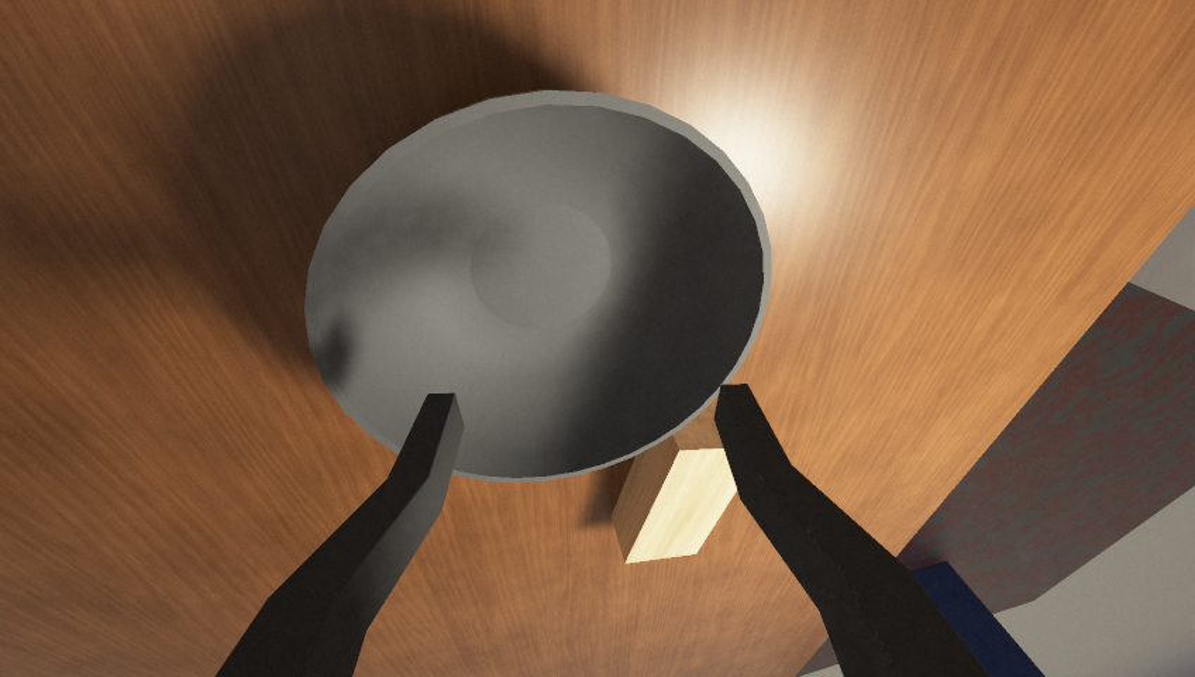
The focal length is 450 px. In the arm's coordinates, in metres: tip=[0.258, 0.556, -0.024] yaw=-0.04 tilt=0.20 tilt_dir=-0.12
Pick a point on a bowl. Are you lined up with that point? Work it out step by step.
Bowl: at (540, 282)
Spot straight below the gripper: (550, 280)
Gap right in the image ≈ -0.004 m
Gap up in the image ≈ -0.001 m
Image right, in the arm's axes = (cos(yaw), sin(yaw)) = (cos(-0.04), sin(-0.04)) = (0.999, -0.040)
Image up, in the arm's axes = (-sin(yaw), cos(yaw)) = (0.040, 0.999)
Move = gap right * image right + gap up * image up = -0.004 * (0.999, -0.040) + (-0.001) * (0.040, 0.999) = (-0.004, -0.001) m
Goal = tip + move = (0.258, 0.556) + (-0.004, -0.001) = (0.254, 0.555) m
Length of the move = sqrt((-0.004)^2 + (-0.001)^2) = 0.004 m
Lined up (within 0.02 m)? 0.004 < 0.02, so yes
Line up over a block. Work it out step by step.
Block: at (674, 494)
Spot straight below the gripper: (550, 280)
Gap right in the image ≈ 0.057 m
Gap up in the image ≈ -0.134 m
Image right, in the arm's axes = (cos(yaw), sin(yaw)) = (cos(-0.04), sin(-0.04)) = (0.999, -0.040)
Image up, in the arm's axes = (-sin(yaw), cos(yaw)) = (0.040, 0.999)
Move = gap right * image right + gap up * image up = 0.057 * (0.999, -0.040) + (-0.134) * (0.040, 0.999) = (0.052, -0.136) m
Goal = tip + move = (0.258, 0.556) + (0.052, -0.136) = (0.310, 0.420) m
Length of the move = sqrt(0.052^2 + (-0.136)^2) = 0.146 m
Lined up already (within 0.02 m)? 0.146 >= 0.02, so no
